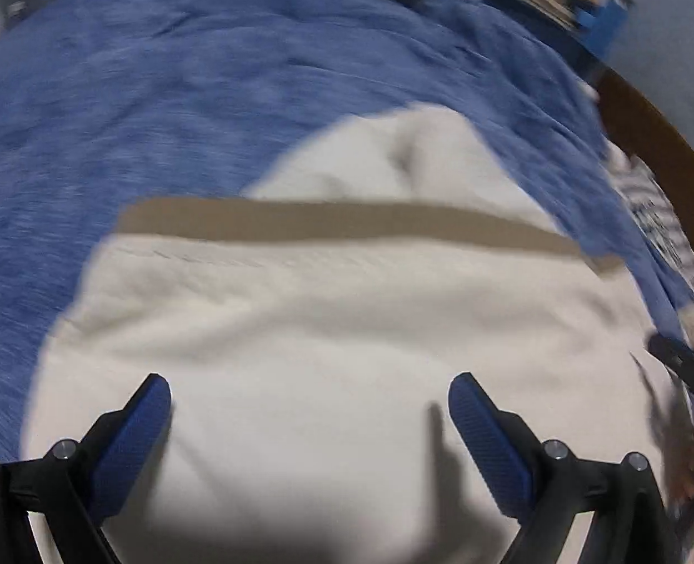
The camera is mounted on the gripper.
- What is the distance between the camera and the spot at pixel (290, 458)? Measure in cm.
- ~10.1 centimetres
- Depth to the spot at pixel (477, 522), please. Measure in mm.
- ~99 millimetres
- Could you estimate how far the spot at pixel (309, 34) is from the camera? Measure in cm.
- ~47.9 centimetres
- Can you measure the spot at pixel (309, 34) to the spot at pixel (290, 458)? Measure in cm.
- ~61.8 centimetres
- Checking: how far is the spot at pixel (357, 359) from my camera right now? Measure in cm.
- ~12.5 centimetres
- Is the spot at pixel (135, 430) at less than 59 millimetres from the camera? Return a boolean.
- false
